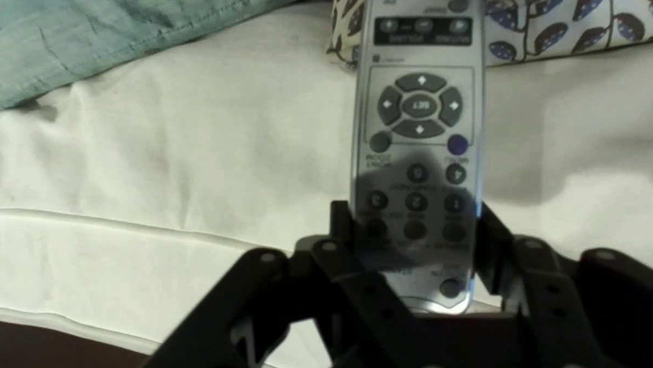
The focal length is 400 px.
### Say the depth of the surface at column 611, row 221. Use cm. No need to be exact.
about 20 centimeters

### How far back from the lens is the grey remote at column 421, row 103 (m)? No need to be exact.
about 0.15 meters

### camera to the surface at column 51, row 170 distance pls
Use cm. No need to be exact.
about 36 centimeters

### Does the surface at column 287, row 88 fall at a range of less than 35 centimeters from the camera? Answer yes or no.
yes

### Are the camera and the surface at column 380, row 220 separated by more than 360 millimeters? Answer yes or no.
no

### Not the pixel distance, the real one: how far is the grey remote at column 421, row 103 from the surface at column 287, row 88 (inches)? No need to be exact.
about 6 inches

